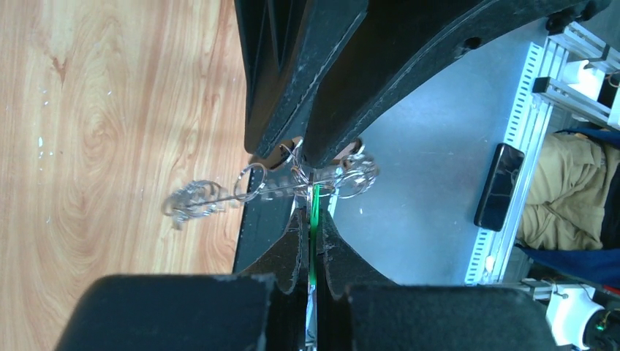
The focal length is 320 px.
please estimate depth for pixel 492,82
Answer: 56 centimeters
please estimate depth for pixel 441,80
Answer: 50 centimeters
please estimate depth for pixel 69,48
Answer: 30 centimeters
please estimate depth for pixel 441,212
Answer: 56 centimeters
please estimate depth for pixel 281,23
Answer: 11 centimeters
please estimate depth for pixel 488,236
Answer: 64 centimeters
